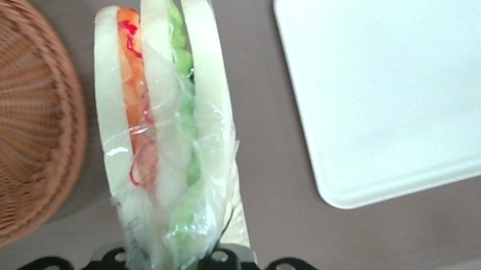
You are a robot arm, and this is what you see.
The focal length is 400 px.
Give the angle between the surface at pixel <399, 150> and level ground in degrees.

0

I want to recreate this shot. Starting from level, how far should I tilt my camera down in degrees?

70

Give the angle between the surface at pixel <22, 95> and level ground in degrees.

1

